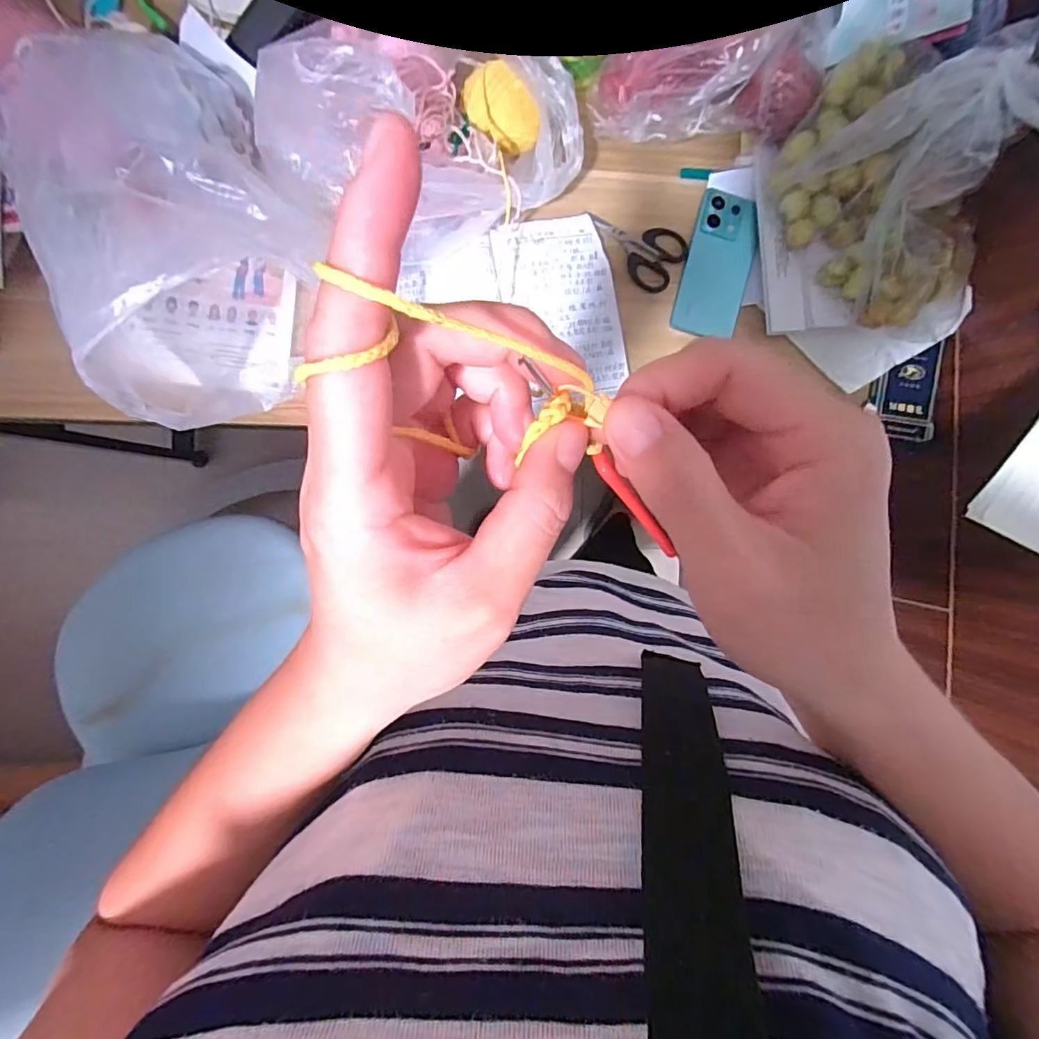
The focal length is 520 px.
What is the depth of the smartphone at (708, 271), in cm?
59.3
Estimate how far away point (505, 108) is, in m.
0.494
